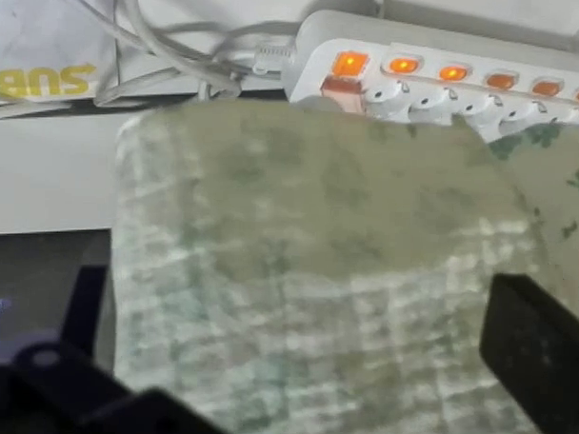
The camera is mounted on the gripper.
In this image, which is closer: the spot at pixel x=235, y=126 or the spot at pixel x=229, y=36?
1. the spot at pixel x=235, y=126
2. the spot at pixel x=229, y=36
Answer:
1. the spot at pixel x=235, y=126
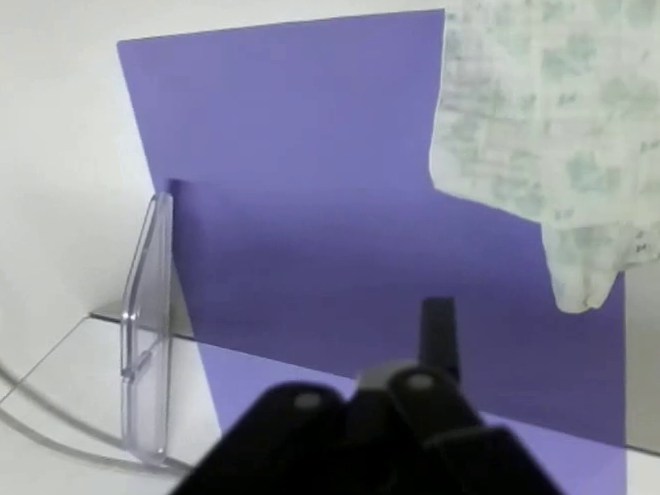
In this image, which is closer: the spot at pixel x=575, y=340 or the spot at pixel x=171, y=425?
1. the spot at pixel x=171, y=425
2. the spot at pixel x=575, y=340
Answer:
2. the spot at pixel x=575, y=340
